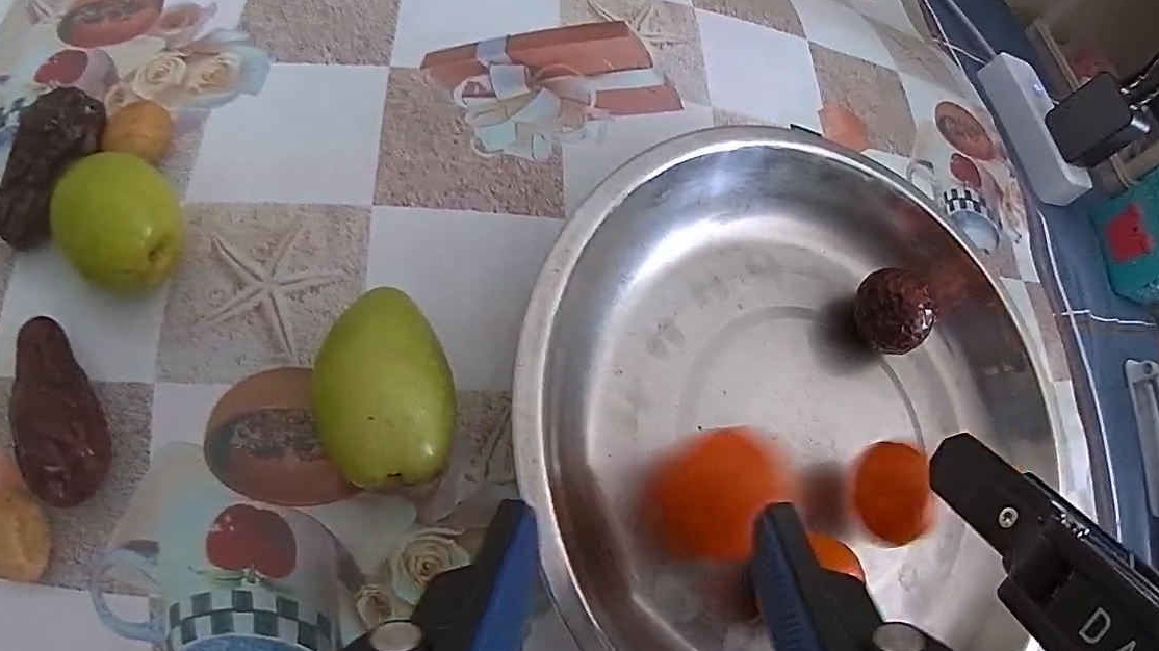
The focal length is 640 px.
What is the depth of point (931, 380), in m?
0.260
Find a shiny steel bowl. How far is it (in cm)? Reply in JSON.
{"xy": [689, 304], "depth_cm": 22.5}
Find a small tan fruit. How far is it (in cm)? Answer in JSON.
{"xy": [139, 130], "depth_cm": 14.7}
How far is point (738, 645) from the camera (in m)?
0.188
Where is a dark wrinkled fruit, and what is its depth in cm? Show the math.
Location: (891, 304)
Endpoints: (894, 268), (894, 353)
Apparent span = 353 - 268 = 85 px
Actual span ~ 3.3 cm
Depth = focal length * actual span / apparent span = 640 * 3.3 / 85 = 24.8 cm
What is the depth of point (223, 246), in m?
0.168
